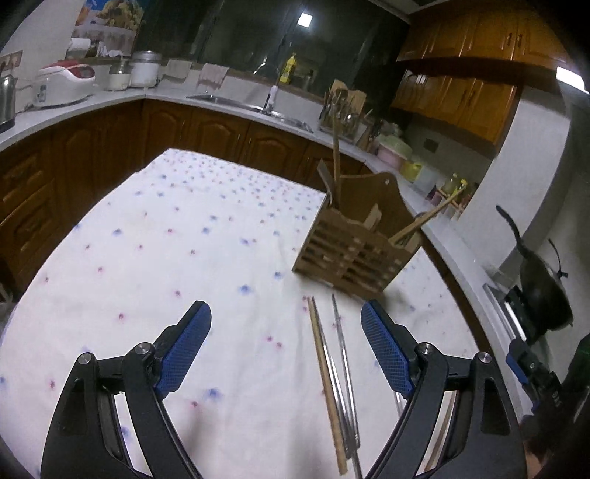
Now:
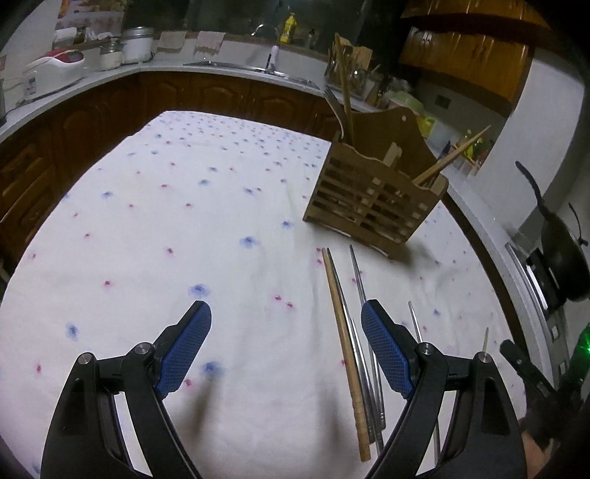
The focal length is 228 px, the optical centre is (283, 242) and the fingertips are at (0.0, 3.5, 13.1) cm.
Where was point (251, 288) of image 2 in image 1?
[246, 329]
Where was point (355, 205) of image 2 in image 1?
[338, 260]
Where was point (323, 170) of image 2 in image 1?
[312, 230]
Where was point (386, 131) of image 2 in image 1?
[370, 194]
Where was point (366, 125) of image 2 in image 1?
[352, 188]
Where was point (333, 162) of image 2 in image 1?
[321, 224]
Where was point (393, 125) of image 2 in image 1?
[376, 189]
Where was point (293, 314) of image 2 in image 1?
[281, 351]
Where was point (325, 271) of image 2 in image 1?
[310, 316]
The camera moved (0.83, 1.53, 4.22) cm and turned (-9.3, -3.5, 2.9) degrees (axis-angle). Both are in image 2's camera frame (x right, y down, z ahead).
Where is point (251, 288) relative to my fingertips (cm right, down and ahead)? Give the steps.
In image 1: (246, 329)
Lens distortion: too large to triangulate
Depth by eye ~ 20.7 cm
Right of the camera ~ -3.0 cm
Down from the camera ~ 4.3 cm
Offset = (right, down, depth) - fingertips = (-3.0, 4.3, 20.7) - (0.0, 3.5, 13.1) = (-3.0, 0.8, 7.6) cm
Would closing now pinch that exact spot? no
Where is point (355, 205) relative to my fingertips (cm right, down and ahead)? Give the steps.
In image 1: (338, 260)
Lens distortion: too large to triangulate
Depth by eye ~ 26.2 cm
Right of the camera ~ 8.6 cm
Down from the camera ~ -4.4 cm
Offset = (right, down, depth) - fingertips = (8.6, -4.4, 26.2) - (0.0, 3.5, 13.1) = (8.6, -7.9, 13.1) cm
Would closing now pinch that exact spot? no
